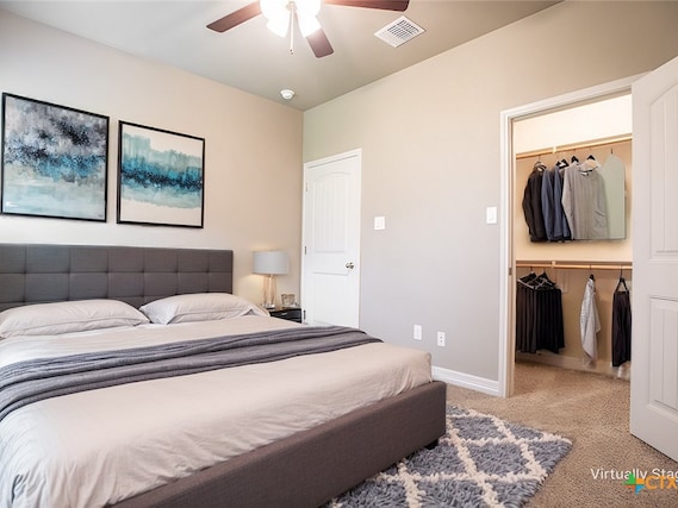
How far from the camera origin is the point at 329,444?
4.78ft

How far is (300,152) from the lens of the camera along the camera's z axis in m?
4.46

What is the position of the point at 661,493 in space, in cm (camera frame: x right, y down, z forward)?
(136, 101, 164)

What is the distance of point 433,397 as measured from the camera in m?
1.94

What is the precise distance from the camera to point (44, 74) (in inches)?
112

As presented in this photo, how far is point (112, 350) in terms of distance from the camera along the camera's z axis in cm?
186

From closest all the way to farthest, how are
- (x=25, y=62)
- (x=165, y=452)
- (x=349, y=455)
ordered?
(x=165, y=452)
(x=349, y=455)
(x=25, y=62)

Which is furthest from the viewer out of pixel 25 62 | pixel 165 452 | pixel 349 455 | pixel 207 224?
pixel 207 224

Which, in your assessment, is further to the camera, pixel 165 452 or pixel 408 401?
pixel 408 401

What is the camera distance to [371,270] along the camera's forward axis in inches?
146

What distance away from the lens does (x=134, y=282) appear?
10.4ft

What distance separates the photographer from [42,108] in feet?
9.20

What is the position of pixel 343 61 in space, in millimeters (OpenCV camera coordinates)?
(41, -1624, 3306)

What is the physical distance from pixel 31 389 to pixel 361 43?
2.94 m

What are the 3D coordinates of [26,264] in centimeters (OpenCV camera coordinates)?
(-212, 7, 270)

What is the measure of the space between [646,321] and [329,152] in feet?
10.1

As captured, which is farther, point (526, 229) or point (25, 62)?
point (526, 229)

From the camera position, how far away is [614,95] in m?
2.37

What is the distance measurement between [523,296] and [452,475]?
8.00 ft

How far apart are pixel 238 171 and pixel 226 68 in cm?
94

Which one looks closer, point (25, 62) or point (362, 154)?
point (25, 62)

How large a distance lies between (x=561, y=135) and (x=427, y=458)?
327cm

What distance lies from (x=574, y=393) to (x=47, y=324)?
3566mm
